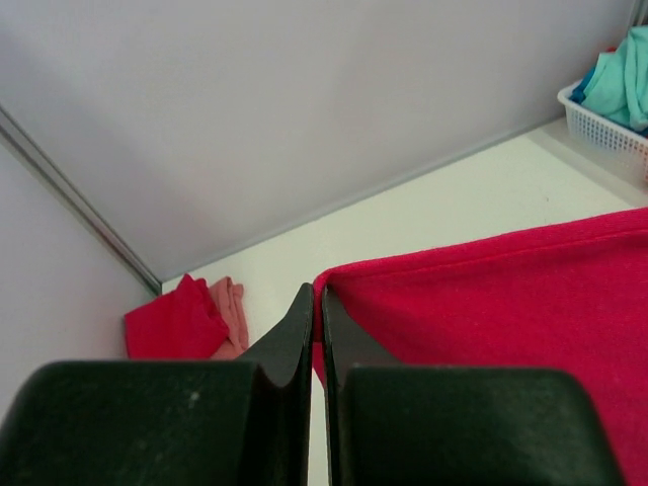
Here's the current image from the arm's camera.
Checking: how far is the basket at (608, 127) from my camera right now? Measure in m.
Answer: 0.729 m
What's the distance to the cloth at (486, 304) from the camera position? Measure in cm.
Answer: 14.6 cm
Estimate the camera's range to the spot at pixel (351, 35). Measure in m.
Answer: 0.685 m
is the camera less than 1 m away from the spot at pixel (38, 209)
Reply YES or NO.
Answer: YES
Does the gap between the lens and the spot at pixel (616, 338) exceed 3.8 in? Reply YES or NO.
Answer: YES
